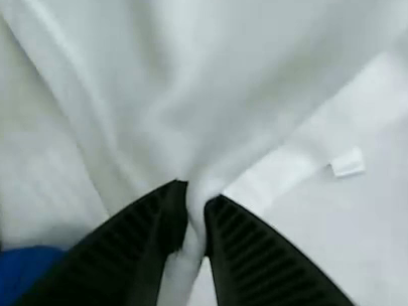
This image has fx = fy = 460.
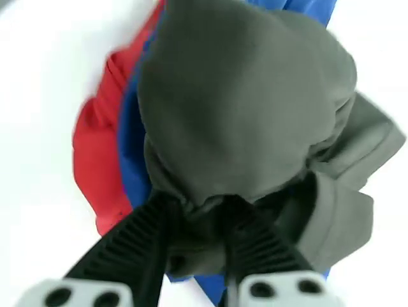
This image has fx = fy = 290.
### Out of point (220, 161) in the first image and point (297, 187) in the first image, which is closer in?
Point (220, 161) in the first image

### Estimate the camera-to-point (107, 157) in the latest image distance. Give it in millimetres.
Around 188 mm

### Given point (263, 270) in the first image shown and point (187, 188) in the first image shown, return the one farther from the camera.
Point (187, 188) in the first image shown

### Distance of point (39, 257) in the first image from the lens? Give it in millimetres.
Around 214 mm

